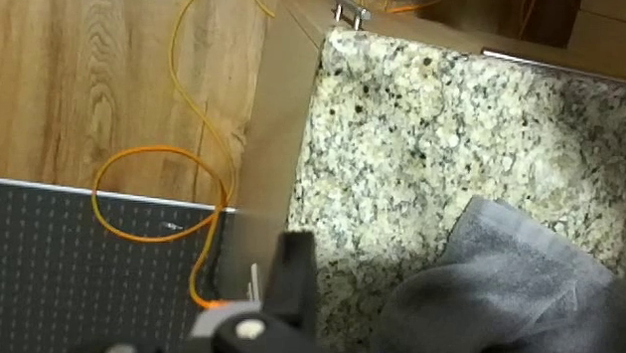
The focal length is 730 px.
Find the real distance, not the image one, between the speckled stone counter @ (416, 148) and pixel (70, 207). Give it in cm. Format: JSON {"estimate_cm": 104.1}
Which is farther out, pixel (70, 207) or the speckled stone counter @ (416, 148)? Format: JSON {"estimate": "pixel (70, 207)"}
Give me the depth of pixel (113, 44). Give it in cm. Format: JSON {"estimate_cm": 140.9}
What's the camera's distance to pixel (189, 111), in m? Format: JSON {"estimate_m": 1.473}
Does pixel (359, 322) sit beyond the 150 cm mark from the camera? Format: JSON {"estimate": false}
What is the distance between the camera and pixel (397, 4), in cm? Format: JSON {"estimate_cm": 146.9}
